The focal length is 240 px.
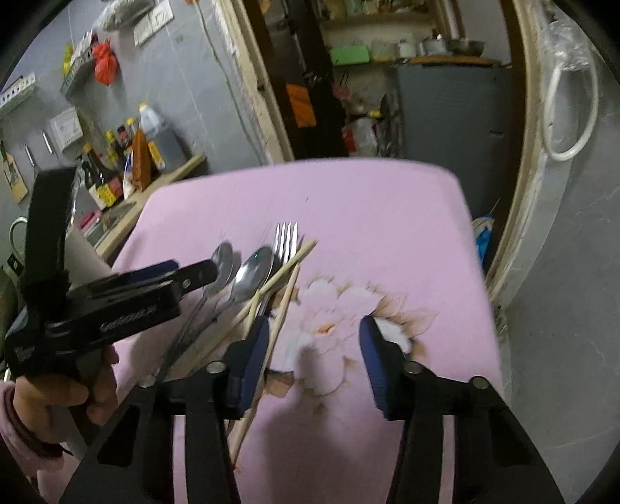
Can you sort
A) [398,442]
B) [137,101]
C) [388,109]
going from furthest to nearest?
[388,109] → [137,101] → [398,442]

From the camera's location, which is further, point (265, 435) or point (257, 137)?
point (257, 137)

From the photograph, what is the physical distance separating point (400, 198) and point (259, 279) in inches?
6.34

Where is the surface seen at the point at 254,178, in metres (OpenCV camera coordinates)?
(-0.079, -0.115, 0.310)

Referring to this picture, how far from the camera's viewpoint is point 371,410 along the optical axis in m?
0.115

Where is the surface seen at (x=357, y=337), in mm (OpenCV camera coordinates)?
(30, 51, 151)

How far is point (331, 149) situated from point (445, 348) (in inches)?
54.17

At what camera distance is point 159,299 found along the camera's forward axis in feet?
0.344

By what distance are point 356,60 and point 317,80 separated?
17.29 inches

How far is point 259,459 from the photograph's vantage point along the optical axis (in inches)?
4.05

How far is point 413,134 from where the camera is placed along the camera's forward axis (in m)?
0.749

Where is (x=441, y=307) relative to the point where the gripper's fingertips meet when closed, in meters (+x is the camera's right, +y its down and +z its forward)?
(0.088, -0.005, 0.015)

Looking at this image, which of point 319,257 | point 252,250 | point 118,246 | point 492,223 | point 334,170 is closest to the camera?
point 319,257

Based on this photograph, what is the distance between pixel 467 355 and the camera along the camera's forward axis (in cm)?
11.7

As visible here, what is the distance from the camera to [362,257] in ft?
0.648

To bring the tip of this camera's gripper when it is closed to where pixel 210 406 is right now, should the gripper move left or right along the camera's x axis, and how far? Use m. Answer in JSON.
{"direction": "left", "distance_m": 0.031}

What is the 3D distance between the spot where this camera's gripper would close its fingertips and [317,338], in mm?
34

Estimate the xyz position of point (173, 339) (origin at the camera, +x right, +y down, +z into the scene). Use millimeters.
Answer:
(-128, 73, 186)

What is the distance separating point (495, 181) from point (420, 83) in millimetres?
538

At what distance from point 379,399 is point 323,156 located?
144.3 cm

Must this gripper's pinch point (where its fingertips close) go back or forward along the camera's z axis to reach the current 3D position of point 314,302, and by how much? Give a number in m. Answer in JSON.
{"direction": "forward", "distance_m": 0.051}

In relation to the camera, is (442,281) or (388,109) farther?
(388,109)

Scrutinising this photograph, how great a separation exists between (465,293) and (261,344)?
140mm

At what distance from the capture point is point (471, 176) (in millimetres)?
800

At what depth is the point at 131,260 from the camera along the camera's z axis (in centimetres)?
28.6

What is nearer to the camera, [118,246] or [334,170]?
[334,170]

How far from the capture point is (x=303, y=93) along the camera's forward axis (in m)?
1.079
